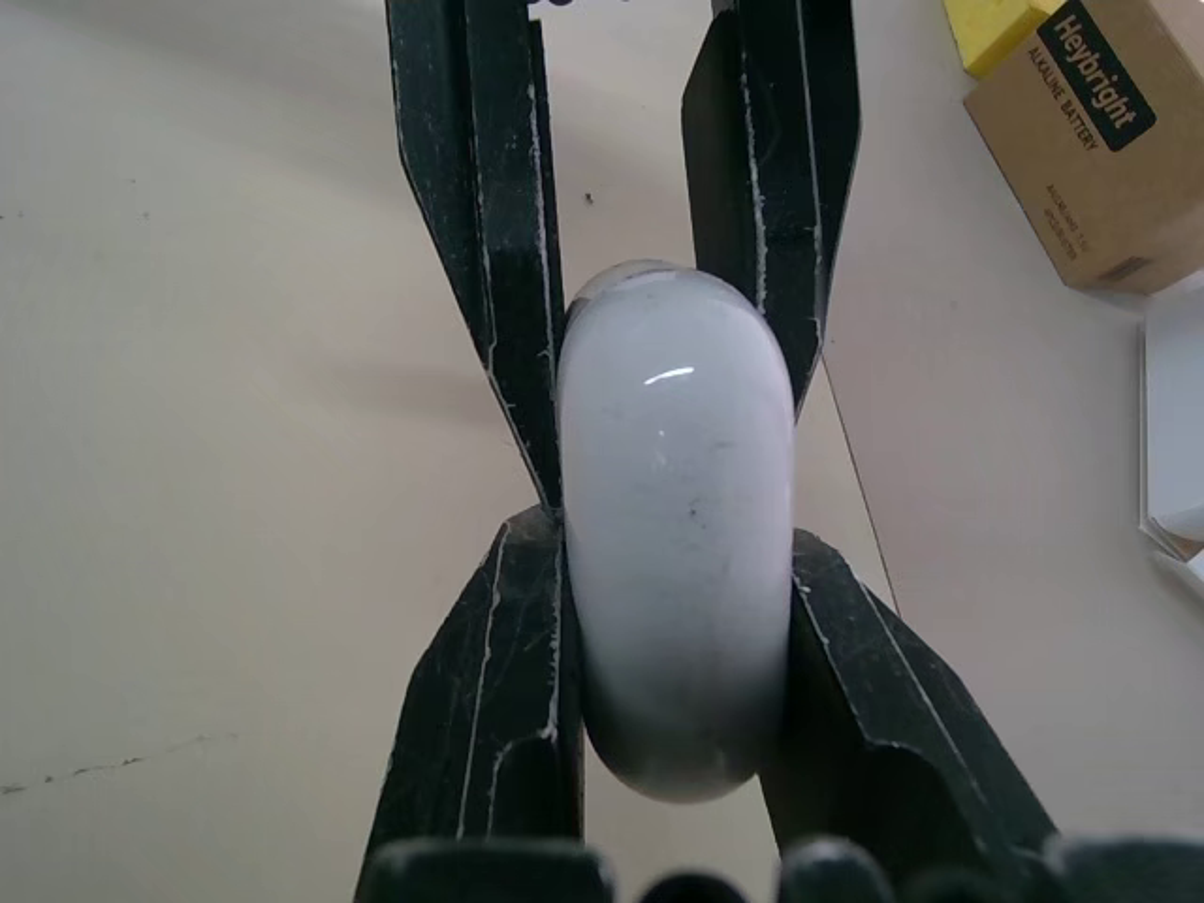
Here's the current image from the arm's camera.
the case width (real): 2.1 centimeters
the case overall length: 5.3 centimeters
